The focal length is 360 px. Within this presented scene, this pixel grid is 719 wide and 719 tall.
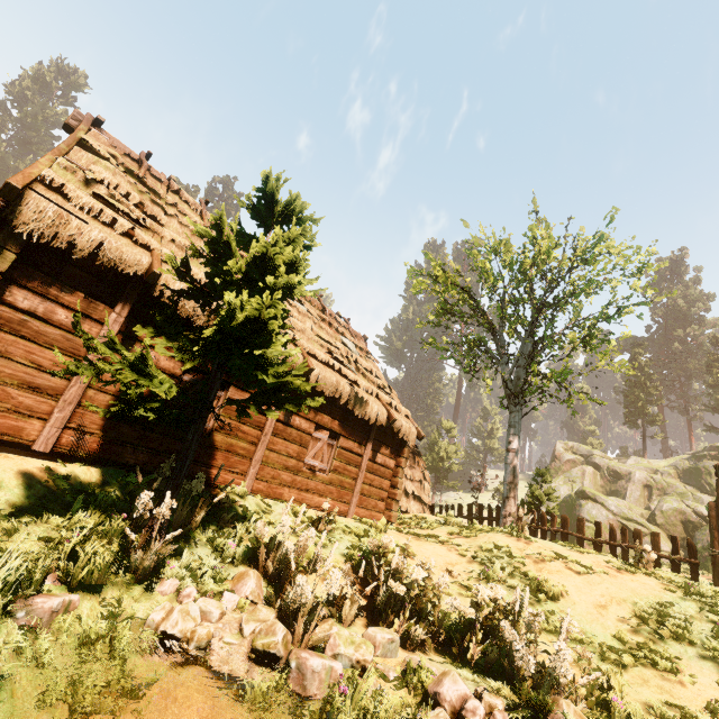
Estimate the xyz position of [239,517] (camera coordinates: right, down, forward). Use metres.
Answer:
(-2.39, 3.15, 7.18)

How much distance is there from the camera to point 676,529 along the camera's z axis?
91.5 ft

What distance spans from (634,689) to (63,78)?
12006cm

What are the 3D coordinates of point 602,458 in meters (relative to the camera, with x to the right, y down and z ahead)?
(28.88, 11.81, 42.69)

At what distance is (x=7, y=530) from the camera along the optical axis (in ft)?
12.4

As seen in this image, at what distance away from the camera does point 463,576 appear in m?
7.83

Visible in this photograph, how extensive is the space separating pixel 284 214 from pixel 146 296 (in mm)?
3193

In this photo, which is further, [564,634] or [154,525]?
[154,525]

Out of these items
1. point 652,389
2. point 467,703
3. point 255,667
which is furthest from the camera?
point 652,389

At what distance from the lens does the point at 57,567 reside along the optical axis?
370 cm

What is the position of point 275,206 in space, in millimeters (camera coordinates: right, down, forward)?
(-1532, -2808, 6582)

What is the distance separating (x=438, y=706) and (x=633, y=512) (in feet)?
122

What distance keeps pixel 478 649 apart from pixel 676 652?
417 cm

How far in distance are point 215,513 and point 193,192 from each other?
72732mm

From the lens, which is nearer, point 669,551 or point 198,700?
point 198,700

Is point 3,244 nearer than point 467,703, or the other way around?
point 467,703

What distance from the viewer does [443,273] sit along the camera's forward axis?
1631 centimetres

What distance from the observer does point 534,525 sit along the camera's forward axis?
1512cm

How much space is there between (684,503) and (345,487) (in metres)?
32.4

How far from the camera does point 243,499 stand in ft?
25.7

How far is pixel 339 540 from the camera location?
796 cm

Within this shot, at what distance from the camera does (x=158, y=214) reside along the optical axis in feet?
28.0

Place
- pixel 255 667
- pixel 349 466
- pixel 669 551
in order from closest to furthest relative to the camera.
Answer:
1. pixel 255 667
2. pixel 349 466
3. pixel 669 551
